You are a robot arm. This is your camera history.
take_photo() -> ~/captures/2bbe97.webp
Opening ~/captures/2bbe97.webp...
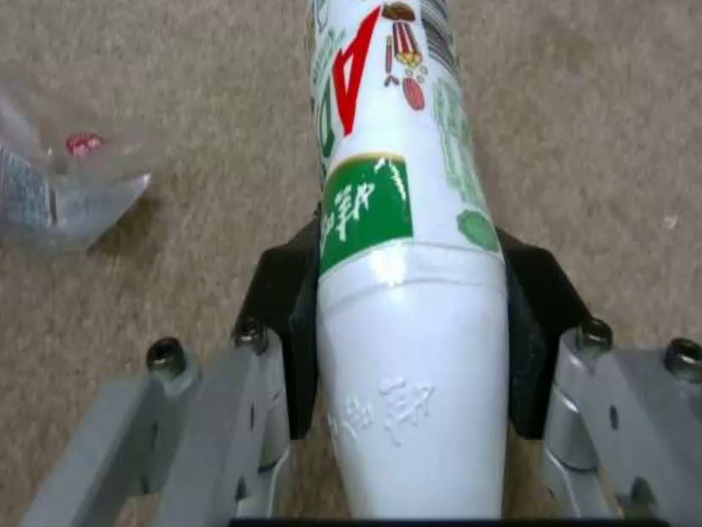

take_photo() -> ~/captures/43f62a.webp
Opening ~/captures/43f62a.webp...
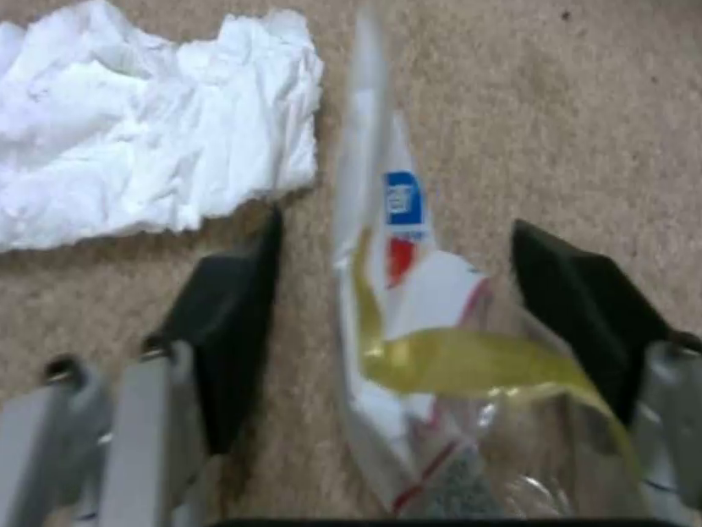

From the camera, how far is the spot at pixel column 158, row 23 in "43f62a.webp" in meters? 0.185 m
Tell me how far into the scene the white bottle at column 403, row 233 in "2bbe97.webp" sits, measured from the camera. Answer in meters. 0.093 m
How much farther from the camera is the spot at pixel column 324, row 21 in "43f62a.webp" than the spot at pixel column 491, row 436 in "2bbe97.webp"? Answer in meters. 0.096 m
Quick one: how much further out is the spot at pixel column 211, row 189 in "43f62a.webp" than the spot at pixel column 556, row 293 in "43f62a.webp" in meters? 0.032 m
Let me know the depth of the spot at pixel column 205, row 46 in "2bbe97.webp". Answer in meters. 0.192 m
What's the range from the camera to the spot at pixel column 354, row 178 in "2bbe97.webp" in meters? 0.103 m
